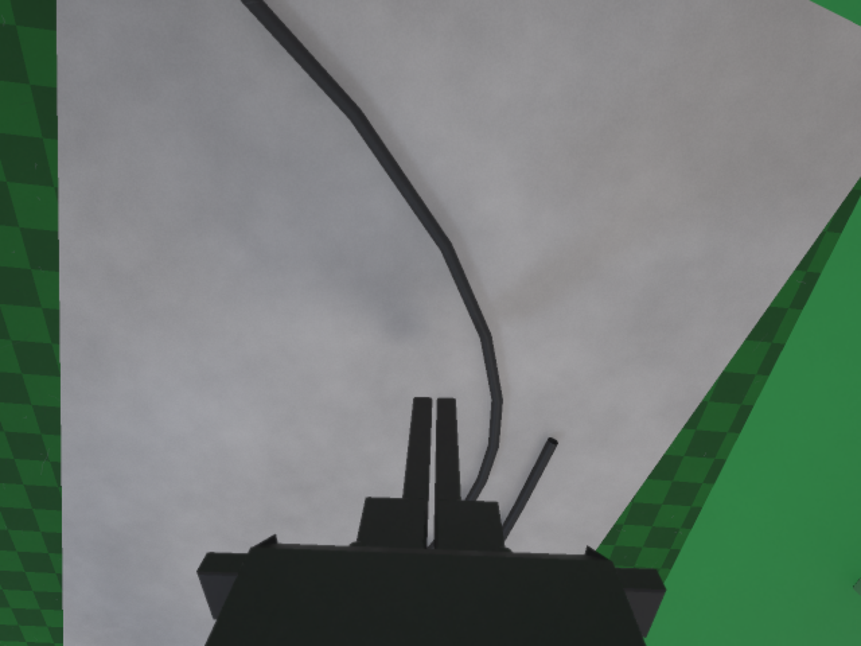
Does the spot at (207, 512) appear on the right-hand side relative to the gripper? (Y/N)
N
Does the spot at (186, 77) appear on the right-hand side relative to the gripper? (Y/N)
N
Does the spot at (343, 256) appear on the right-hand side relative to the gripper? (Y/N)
N
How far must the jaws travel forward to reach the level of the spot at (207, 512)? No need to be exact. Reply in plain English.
3cm from the fingertips.
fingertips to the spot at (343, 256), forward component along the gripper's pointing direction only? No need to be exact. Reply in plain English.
About 4cm.
